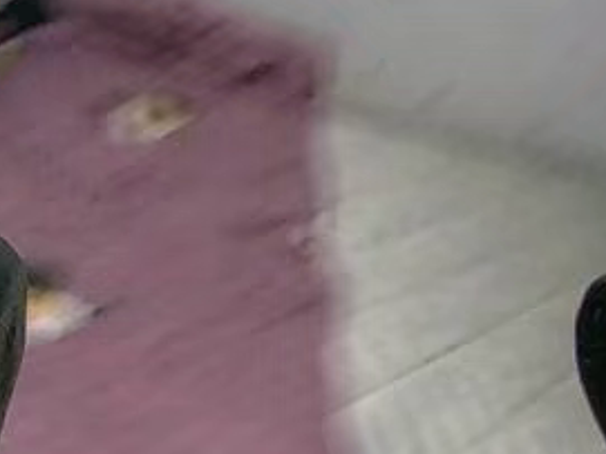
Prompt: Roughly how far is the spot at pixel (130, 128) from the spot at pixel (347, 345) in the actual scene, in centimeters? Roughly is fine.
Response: It's about 43 centimeters.

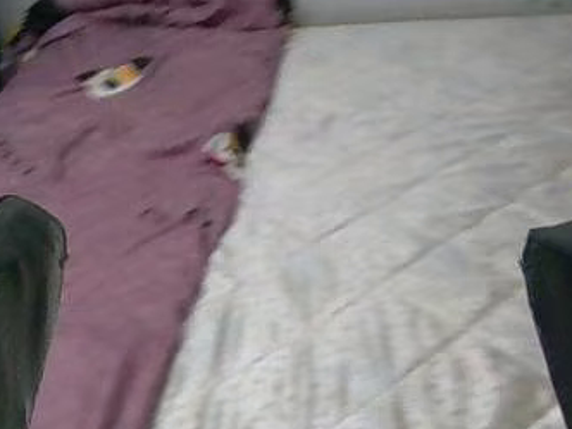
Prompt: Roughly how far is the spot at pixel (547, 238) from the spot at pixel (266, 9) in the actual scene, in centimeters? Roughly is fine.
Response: It's about 114 centimeters.

